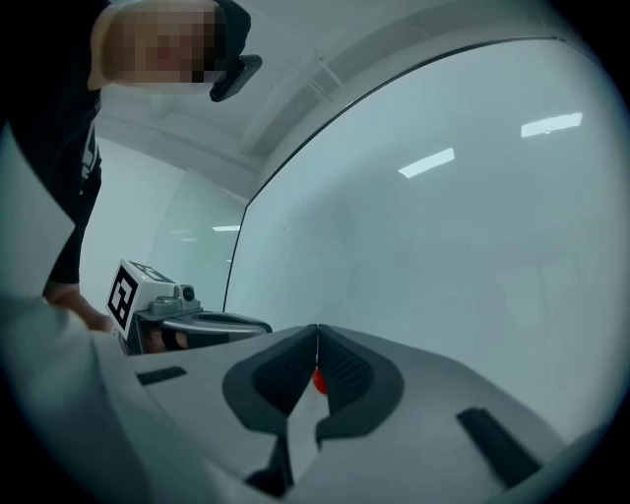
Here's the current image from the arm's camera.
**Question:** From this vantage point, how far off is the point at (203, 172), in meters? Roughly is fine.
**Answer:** Around 1.63 m.

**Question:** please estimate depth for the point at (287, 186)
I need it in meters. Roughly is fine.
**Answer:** Around 0.35 m.

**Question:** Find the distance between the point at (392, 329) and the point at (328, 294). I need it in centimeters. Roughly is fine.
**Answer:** Around 8 cm.

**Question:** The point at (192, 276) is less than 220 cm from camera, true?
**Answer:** Yes.

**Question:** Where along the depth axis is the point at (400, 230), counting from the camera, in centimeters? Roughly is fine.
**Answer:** Around 13 cm.

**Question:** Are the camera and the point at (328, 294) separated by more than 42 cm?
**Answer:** No.

